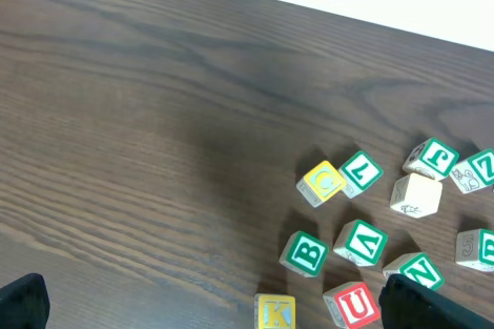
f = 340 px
A gripper closing on the cube located at (354, 311) needs an opening of about 3.8 cm.
